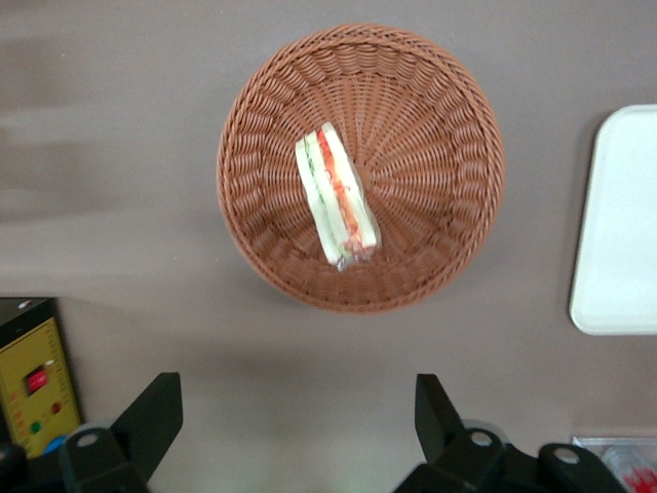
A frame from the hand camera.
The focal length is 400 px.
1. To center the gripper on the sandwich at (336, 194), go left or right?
Right
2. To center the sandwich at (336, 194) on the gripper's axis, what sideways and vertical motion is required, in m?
0.018 m right, 0.070 m up
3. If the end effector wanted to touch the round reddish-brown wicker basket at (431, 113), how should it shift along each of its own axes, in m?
0.121 m right, 0.154 m up, 0.288 m forward
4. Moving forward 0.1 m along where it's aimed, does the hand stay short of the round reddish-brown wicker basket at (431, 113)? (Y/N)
Y
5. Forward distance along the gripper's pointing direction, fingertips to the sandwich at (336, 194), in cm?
About 22.0 cm
